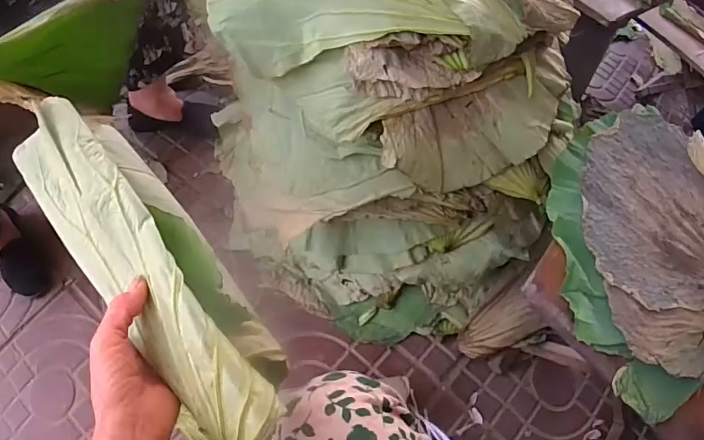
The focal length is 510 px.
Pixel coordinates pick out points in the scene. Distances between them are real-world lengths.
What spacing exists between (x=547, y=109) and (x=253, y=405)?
52.4 centimetres

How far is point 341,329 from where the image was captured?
2.749ft

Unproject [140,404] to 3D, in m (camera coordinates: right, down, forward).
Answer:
(-0.140, 0.119, 0.300)

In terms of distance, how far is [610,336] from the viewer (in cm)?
51.7

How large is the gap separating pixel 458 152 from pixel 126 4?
0.46 metres

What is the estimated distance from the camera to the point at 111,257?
1.151 feet

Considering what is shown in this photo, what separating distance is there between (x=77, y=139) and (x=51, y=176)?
5.5cm

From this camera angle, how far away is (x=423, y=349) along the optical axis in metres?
0.84

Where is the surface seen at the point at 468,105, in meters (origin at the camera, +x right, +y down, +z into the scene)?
(0.140, -0.141, 0.587)

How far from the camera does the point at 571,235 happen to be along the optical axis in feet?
1.90

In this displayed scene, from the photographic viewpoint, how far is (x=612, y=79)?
1.55m

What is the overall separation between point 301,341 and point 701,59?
1375 mm

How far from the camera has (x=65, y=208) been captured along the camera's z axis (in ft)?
1.21

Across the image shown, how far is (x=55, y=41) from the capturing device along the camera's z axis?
553mm

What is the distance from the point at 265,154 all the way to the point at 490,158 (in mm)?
284

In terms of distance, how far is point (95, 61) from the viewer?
65.1 centimetres

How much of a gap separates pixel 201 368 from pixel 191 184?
0.76 metres

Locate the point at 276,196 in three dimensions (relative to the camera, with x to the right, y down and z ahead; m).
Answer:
(-0.097, -0.031, 0.662)
